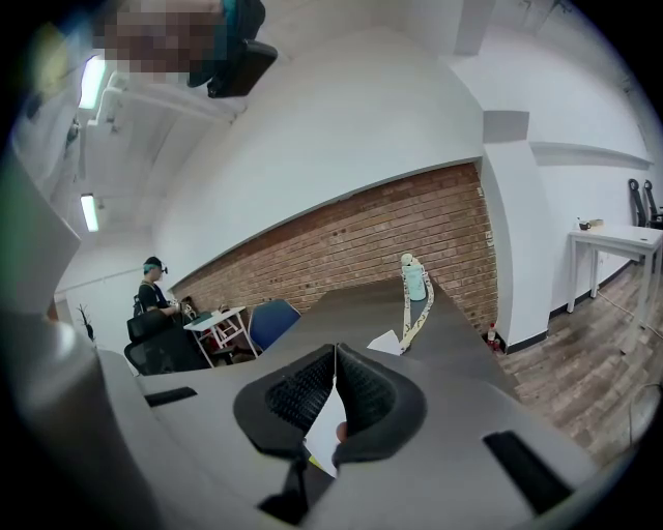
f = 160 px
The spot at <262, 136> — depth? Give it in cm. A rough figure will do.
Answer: 119 cm
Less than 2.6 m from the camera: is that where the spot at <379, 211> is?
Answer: yes
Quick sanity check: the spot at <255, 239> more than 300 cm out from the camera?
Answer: no
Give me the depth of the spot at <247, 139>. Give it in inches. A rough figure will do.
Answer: 49 in
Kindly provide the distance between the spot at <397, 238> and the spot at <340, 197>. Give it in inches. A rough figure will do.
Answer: 22 in
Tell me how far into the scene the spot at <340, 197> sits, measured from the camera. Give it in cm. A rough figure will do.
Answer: 113 cm
